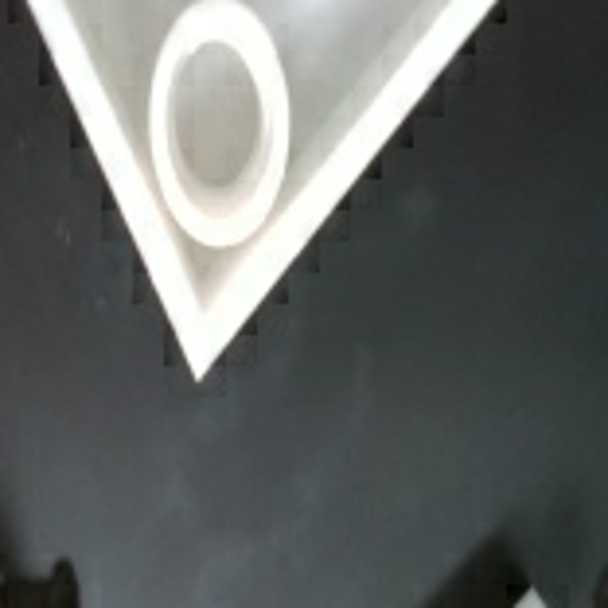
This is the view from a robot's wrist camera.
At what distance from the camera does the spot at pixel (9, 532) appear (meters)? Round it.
0.17 meters
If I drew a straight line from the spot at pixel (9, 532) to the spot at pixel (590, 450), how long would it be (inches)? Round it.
7 inches
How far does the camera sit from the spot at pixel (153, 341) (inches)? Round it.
7 inches
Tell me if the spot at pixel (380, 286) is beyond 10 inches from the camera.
No
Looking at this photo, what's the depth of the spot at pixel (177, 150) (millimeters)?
156 millimeters
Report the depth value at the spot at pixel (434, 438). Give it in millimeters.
196 millimeters
